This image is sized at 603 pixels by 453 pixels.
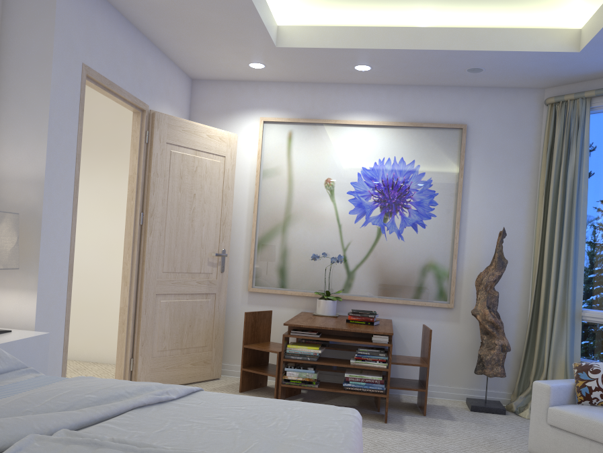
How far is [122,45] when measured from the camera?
3.83m

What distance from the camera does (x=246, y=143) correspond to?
5064mm

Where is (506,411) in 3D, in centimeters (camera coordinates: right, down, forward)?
(155, 140, 446)

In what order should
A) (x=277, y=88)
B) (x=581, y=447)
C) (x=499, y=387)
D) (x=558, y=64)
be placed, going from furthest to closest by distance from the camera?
(x=277, y=88)
(x=499, y=387)
(x=558, y=64)
(x=581, y=447)

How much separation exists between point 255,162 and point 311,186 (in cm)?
52

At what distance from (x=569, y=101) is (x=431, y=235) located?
1405 mm

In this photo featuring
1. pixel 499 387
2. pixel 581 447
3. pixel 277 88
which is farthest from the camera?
pixel 277 88

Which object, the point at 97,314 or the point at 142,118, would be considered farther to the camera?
the point at 97,314

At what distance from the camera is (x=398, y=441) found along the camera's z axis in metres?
3.51

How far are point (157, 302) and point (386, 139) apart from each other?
223cm

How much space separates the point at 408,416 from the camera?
161 inches

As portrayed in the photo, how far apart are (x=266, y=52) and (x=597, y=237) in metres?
2.76

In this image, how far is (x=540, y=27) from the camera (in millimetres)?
4103

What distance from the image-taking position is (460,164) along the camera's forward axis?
189 inches

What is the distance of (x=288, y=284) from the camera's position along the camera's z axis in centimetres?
494

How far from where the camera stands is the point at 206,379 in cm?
471

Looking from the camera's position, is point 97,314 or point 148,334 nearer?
point 148,334

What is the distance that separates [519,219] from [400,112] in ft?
4.16

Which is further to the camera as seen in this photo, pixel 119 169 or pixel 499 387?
pixel 119 169

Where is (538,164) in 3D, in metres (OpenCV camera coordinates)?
(1.86, -0.48, 4.73)

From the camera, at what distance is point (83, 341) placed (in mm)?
5170

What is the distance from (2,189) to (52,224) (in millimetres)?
300

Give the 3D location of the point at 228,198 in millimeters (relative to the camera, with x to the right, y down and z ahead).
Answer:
(-592, -223, 4861)
